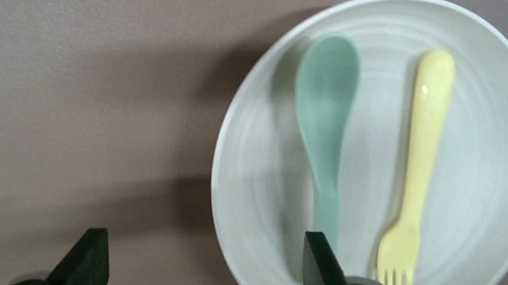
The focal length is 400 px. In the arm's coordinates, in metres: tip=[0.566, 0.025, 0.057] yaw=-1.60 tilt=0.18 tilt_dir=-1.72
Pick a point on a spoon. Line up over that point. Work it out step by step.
Spoon: pixel (328, 71)
Going straight down, the gripper lands at: (191, 204)
Offset right in the image ~ 0.072 m
Offset up in the image ~ 0.074 m
Image right, in the arm's axes = (cos(yaw), sin(yaw)) = (cos(-1.60), sin(-1.60)) = (-0.029, -1.000)
Image up, in the arm's axes = (-sin(yaw), cos(yaw)) = (1.000, -0.029)
Move = offset right * image right + offset up * image up = 0.072 * (-0.029, -1.000) + 0.074 * (1.000, -0.029) = (0.072, -0.074) m
Goal = tip + move = (0.566, 0.025) + (0.072, -0.074) = (0.638, -0.049) m
Distance to move = sqrt(0.072**2 + (-0.074)**2) = 0.103 m
Lined up to begin with (within 0.02 m)? 0.103 >= 0.02, so no
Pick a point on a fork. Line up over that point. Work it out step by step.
Fork: pixel (434, 79)
Going straight down, the gripper lands at: (191, 204)
Offset right in the image ~ 0.142 m
Offset up in the image ~ 0.068 m
Image right, in the arm's axes = (cos(yaw), sin(yaw)) = (cos(-1.60), sin(-1.60)) = (-0.029, -1.000)
Image up, in the arm's axes = (-sin(yaw), cos(yaw)) = (1.000, -0.029)
Move = offset right * image right + offset up * image up = 0.142 * (-0.029, -1.000) + 0.068 * (1.000, -0.029) = (0.064, -0.144) m
Goal = tip + move = (0.566, 0.025) + (0.064, -0.144) = (0.630, -0.119) m
Distance to move = sqrt(0.064**2 + (-0.144)**2) = 0.158 m
Lined up to begin with (within 0.02 m)? 0.158 >= 0.02, so no
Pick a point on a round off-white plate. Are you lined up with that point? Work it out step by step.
Round off-white plate: pixel (490, 171)
Going straight down, the gripper lands at: (191, 204)
Offset right in the image ~ 0.190 m
Offset up in the image ~ 0.009 m
Image right, in the arm's axes = (cos(yaw), sin(yaw)) = (cos(-1.60), sin(-1.60)) = (-0.029, -1.000)
Image up, in the arm's axes = (-sin(yaw), cos(yaw)) = (1.000, -0.029)
Move = offset right * image right + offset up * image up = 0.190 * (-0.029, -1.000) + 0.009 * (1.000, -0.029) = (0.003, -0.190) m
Goal = tip + move = (0.566, 0.025) + (0.003, -0.190) = (0.569, -0.165) m
Distance to move = sqrt(0.003**2 + (-0.190)**2) = 0.190 m
Lined up (within 0.02 m)? 0.190 >= 0.02, so no
